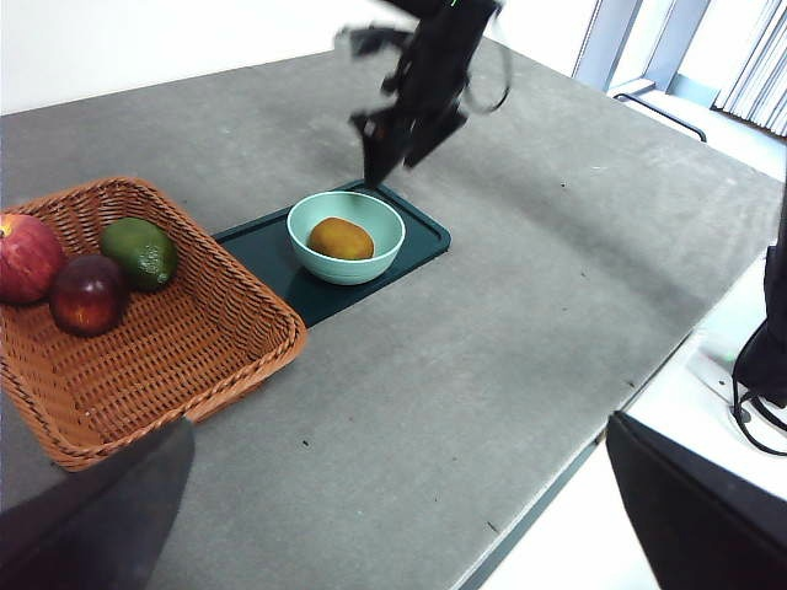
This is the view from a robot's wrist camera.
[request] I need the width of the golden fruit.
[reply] 6.5 cm.
